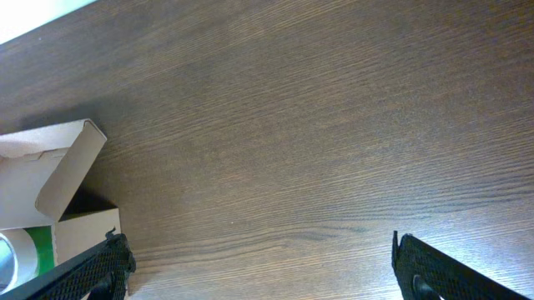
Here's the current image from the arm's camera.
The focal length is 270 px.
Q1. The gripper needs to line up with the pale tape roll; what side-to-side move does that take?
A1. 32.4 centimetres to the left

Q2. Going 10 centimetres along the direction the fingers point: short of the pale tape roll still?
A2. Yes

